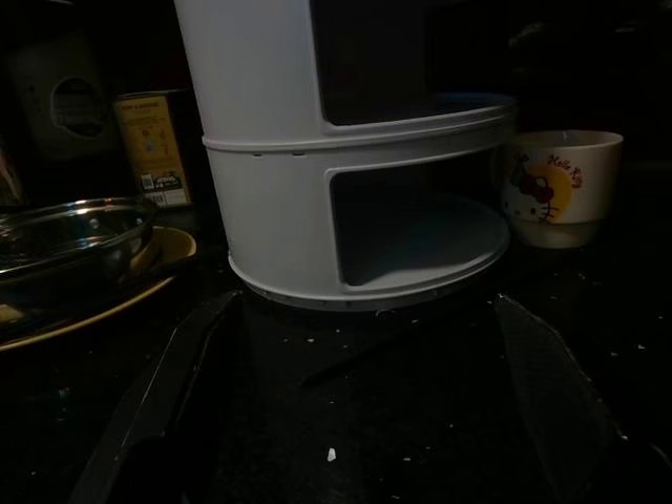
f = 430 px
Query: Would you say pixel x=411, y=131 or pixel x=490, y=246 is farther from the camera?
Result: Pixel x=490, y=246 is further.
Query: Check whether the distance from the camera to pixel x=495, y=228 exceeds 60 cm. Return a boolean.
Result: False
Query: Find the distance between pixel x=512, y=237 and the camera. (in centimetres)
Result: Somewhere near 36.0 cm.
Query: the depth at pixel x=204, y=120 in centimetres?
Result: Pixel x=204, y=120 sits about 30.0 cm away.
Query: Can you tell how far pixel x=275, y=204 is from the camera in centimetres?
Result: The depth is 26.7 cm.
